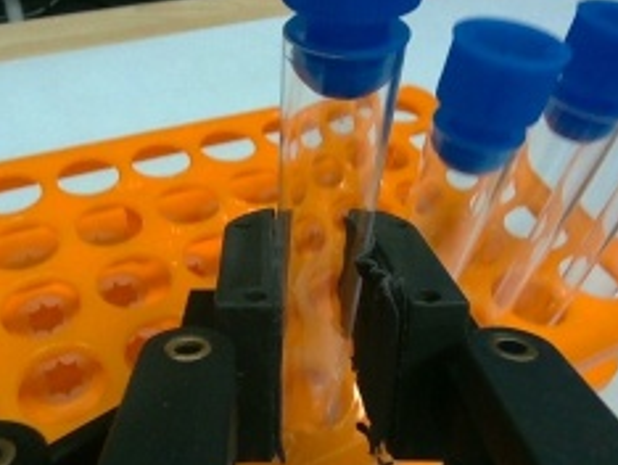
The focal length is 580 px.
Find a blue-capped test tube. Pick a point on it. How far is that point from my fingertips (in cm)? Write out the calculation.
Where the fingertips would meet: at (310, 279), depth ≈ 11.4 cm
Blue-capped test tube: at (505, 62), depth ≈ 7.6 cm
Forward = object depth − fingertip depth = 7.6 − 11.4 = -3.8 cm
Right of the fingertips ≈ 2.3 cm
Down from the fingertips ≈ -3.1 cm
Total distance = √(forward² + right² + down²) = √((-3.8)² + 2.3² + (-3.1)²) = 5.4 cm
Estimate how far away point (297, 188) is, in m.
0.07
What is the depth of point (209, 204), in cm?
17.0
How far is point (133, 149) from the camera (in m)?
0.18
